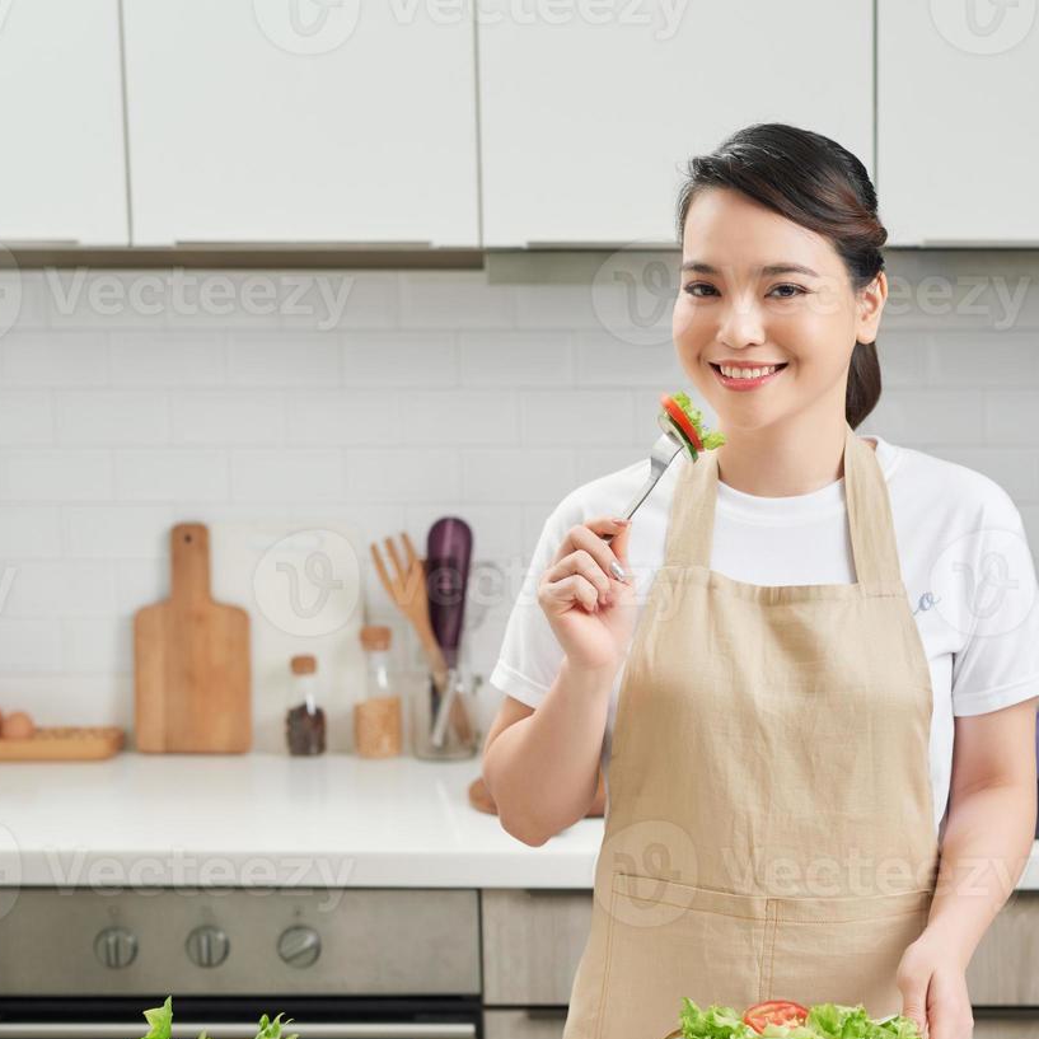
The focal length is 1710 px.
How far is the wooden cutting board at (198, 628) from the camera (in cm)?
293.0
